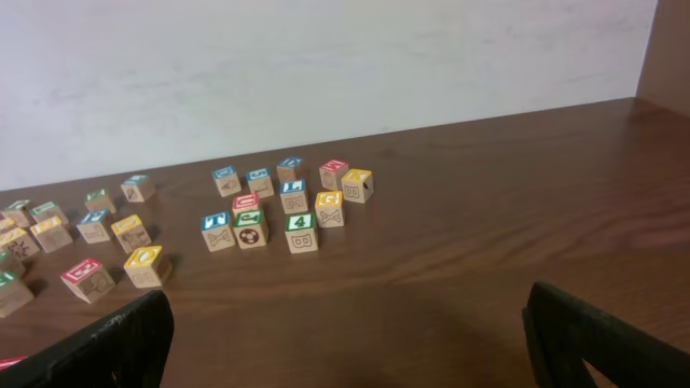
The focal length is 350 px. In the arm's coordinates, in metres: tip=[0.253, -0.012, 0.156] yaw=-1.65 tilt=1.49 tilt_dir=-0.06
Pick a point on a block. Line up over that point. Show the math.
Block: pixel (87, 279)
Going straight down, the gripper lands: below the image
Error right in the image: about -0.274 m
Error up in the image: about 0.186 m
Image right, in the arm's axes = (cos(yaw), sin(yaw)) = (cos(-1.65), sin(-1.65)) = (-0.079, -0.997)
Image up, in the arm's axes = (-sin(yaw), cos(yaw)) = (0.997, -0.079)
Move = error right * image right + error up * image up = -0.274 * (-0.079, -0.997) + 0.186 * (0.997, -0.079) = (0.207, 0.258) m
Target = tip + move = (0.253, -0.012) + (0.207, 0.258) = (0.460, 0.246) m
Distance to move = sqrt(0.207^2 + 0.258^2) = 0.331 m
Lined up to begin with (within 0.02 m)? 0.331 >= 0.02, so no
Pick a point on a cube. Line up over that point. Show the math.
Cube: pixel (300, 231)
Going straight down, the gripper lands: below the image
Error right in the image: about -0.064 m
Error up in the image: about 0.230 m
Image right, in the arm's axes = (cos(yaw), sin(yaw)) = (cos(-1.65), sin(-1.65)) = (-0.079, -0.997)
Image up, in the arm's axes = (-sin(yaw), cos(yaw)) = (0.997, -0.079)
Move = error right * image right + error up * image up = -0.064 * (-0.079, -0.997) + 0.230 * (0.997, -0.079) = (0.234, 0.046) m
Target = tip + move = (0.253, -0.012) + (0.234, 0.046) = (0.487, 0.034) m
Distance to move = sqrt(0.234^2 + 0.046^2) = 0.238 m
Lined up to begin with (within 0.02 m)? 0.238 >= 0.02, so no
